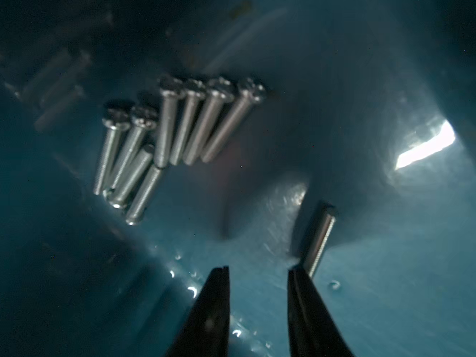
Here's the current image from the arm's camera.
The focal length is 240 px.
Prompt: what's the in-plane offset to the stray screw located at (x=320, y=239) from the tool tip's line
Response: It needs 0.022 m right and 0.010 m up.

Prompt: How far does the tray located at (x=415, y=284) sit from the gripper fingertips?
Response: Around 0.062 m to the tray located at (x=415, y=284).

Prompt: How far in front of the tool tip does the stray screw located at (x=320, y=239) sit along the approach axis, ignoring sideways offset?
Response: Roughly 0.011 m.

